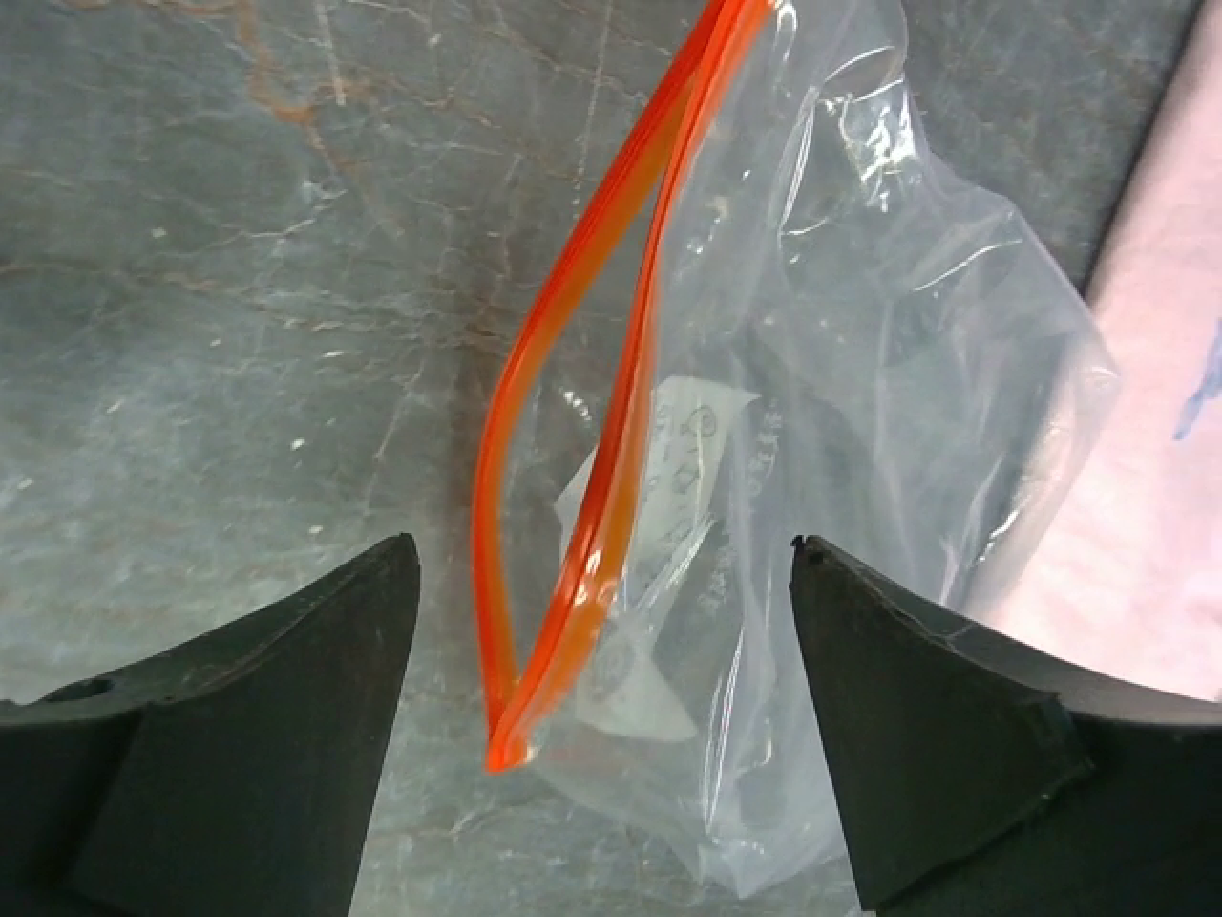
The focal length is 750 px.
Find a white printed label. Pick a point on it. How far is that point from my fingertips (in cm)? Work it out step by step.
Where the fingertips would meet: pixel (601, 545), depth ≈ 14.9 cm
White printed label: pixel (625, 698), depth ≈ 27.6 cm
Forward = object depth − fingertip depth = 27.6 − 14.9 = 12.7 cm
Right of the fingertips ≈ 0.7 cm
Down from the fingertips ≈ 7.1 cm
Straight-line distance = √(forward² + right² + down²) = √(12.7² + 0.7² + 7.1²) = 14.6 cm
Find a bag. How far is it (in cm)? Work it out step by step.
Position in the image: (860, 342)
Edges: (574, 797), (932, 159)
Span in pixels = √((932 − 574)² + (797 − 159)²) = 732 px
Physical span ≈ 28.1 cm
Distance from the camera = focal length × physical span ÷ span in pixels = 750 × 28.1 ÷ 732 = 28.8 cm
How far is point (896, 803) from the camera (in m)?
0.096
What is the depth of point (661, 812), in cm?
30.0
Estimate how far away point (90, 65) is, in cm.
17.1
